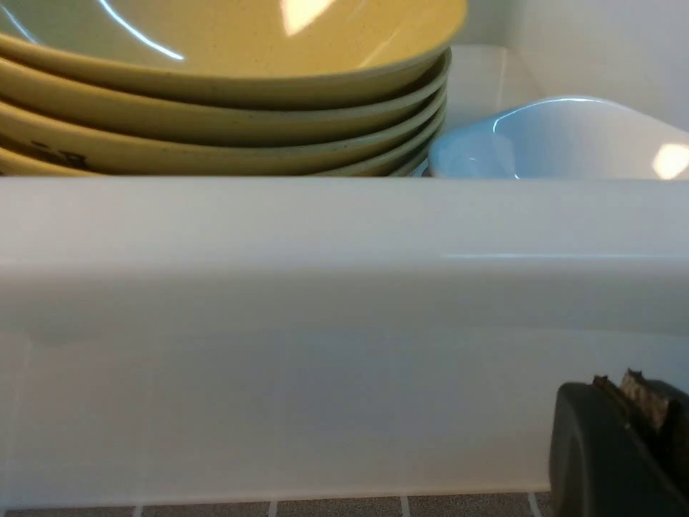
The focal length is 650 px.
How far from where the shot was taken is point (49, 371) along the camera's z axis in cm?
16.3

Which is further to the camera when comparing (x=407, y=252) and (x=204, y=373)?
(x=204, y=373)

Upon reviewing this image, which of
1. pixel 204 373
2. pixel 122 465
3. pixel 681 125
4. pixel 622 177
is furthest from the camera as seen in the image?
pixel 681 125

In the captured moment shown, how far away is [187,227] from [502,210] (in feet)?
0.208

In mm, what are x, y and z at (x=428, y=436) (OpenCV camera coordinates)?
(27, 56, 204)

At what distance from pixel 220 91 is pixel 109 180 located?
70 mm

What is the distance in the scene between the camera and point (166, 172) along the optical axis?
0.221 m

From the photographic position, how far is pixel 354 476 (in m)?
0.230

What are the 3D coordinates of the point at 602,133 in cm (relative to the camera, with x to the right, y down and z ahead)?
(11.7, -5.6, 29.1)

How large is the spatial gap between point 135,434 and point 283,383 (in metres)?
0.054

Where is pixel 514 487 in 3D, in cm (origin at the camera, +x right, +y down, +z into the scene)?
(6.5, 8.8, 24.6)

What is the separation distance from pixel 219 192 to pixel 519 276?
0.063 metres

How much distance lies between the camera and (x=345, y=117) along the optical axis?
0.219 m

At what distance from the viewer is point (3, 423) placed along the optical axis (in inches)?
7.30

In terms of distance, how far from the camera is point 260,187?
137 mm

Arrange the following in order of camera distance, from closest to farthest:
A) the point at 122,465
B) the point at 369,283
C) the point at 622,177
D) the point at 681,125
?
the point at 369,283
the point at 122,465
the point at 622,177
the point at 681,125

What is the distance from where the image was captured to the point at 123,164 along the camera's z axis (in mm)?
219

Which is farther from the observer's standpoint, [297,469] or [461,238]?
[297,469]

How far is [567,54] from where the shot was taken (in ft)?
1.632

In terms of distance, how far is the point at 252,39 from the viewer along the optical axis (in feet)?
1.148

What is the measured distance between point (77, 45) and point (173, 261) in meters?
0.228

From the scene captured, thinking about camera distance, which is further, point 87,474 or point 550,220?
point 87,474

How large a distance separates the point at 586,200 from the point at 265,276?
69mm
